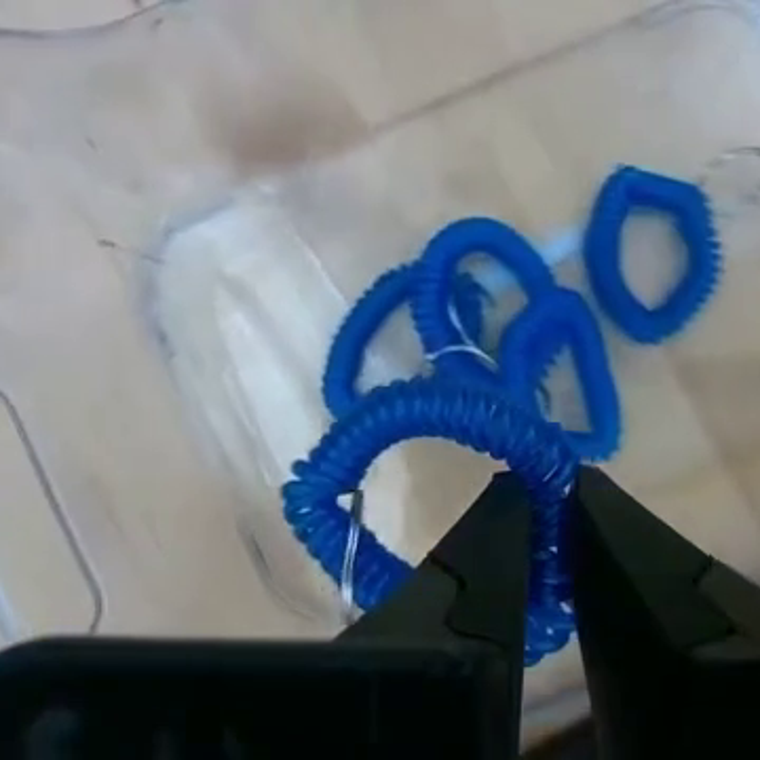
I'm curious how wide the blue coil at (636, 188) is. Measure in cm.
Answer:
4.5
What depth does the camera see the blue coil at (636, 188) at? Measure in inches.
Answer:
8.3
